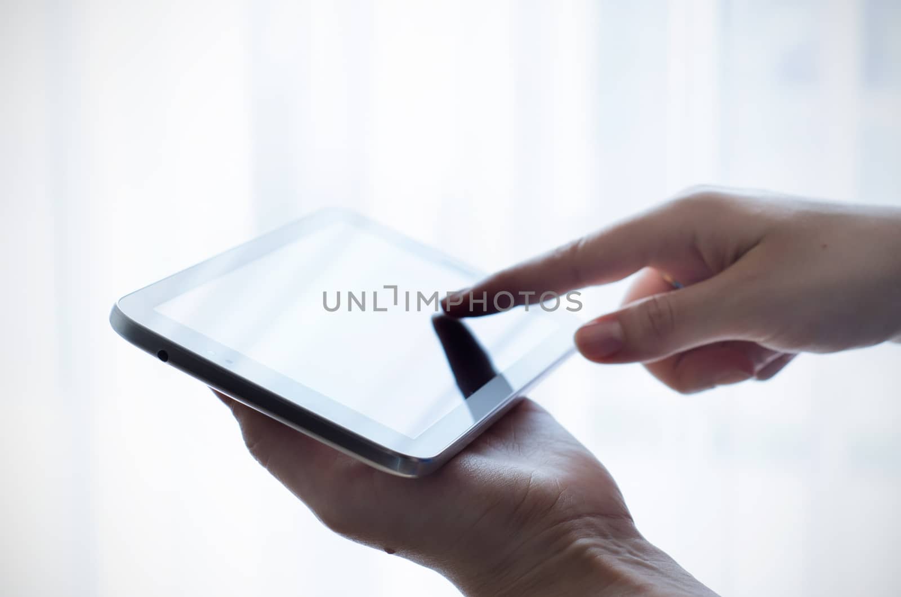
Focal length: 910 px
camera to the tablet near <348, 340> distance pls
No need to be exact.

About 32 centimeters.

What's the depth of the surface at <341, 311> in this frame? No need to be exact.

About 34 centimeters.

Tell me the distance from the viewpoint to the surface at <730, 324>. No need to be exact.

About 33 centimeters.

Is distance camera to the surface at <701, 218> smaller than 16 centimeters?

No.

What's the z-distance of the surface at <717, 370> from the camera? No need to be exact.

About 40 centimeters.

